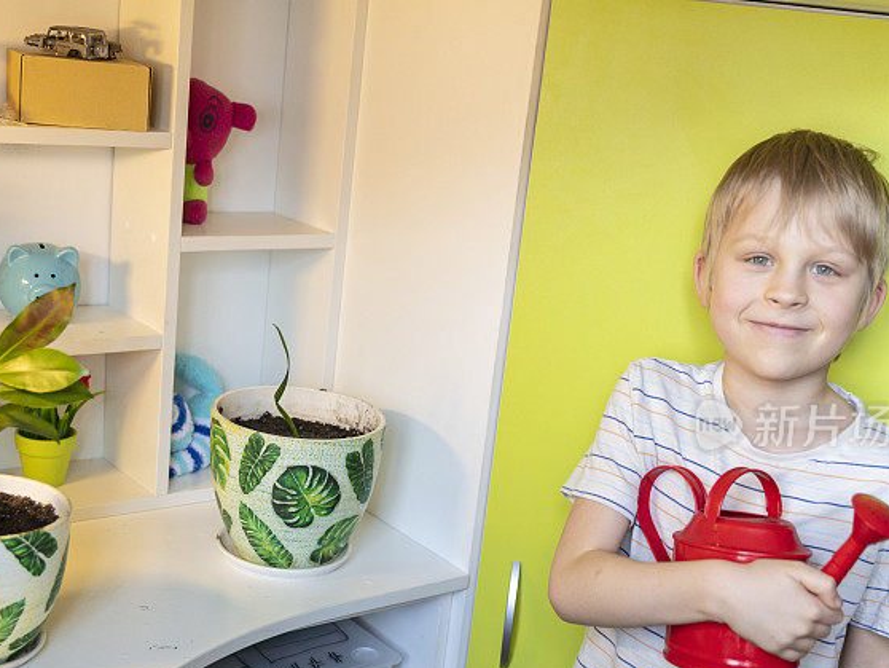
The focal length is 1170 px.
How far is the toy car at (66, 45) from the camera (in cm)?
146.9
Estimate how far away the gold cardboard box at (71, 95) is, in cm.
146.0
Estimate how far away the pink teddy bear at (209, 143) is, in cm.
162.2
